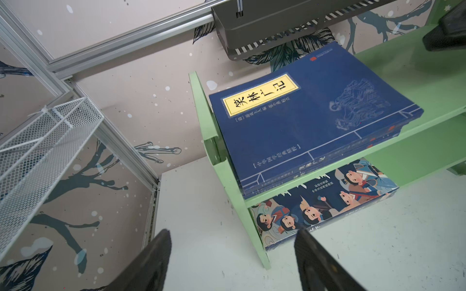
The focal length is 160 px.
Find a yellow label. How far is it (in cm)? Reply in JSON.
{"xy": [258, 95], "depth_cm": 20.9}
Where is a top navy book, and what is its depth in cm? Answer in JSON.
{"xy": [319, 105], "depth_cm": 18.2}
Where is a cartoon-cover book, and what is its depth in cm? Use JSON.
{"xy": [313, 204], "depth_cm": 27.8}
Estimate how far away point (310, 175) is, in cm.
18.2
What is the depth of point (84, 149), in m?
0.434
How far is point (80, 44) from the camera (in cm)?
38.9
